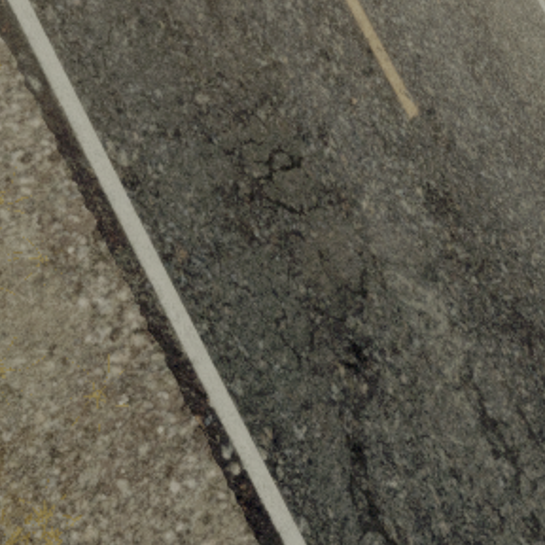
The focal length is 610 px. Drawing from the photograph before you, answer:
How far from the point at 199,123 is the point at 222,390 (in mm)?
2541

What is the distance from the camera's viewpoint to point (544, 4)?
8.71 metres

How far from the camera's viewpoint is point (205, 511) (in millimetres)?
5786

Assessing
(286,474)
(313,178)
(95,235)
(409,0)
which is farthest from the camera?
(409,0)

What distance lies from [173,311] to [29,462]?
5.30 feet

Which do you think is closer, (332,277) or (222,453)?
(222,453)

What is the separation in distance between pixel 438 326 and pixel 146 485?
336 centimetres

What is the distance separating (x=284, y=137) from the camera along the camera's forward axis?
6.30m

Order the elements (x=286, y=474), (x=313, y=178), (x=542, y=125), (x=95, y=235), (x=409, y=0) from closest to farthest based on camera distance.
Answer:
(x=95, y=235) → (x=286, y=474) → (x=313, y=178) → (x=409, y=0) → (x=542, y=125)

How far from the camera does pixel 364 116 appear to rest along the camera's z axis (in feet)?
22.2

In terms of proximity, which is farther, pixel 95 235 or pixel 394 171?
pixel 394 171

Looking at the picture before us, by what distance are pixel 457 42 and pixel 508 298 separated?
3.32 meters

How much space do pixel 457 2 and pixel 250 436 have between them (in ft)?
19.9

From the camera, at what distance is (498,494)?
693cm

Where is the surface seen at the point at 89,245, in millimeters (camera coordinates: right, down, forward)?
(-1657, -288, 5537)

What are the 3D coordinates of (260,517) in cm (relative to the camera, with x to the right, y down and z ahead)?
(-11, 209, 591)

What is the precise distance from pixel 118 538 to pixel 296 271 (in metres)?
2.72

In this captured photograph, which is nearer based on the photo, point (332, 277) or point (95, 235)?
point (95, 235)

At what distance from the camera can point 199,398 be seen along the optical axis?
18.9 ft

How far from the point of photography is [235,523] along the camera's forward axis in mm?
5885

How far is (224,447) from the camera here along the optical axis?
583 cm

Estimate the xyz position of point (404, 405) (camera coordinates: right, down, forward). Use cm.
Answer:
(134, 128, 657)

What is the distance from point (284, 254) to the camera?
243 inches
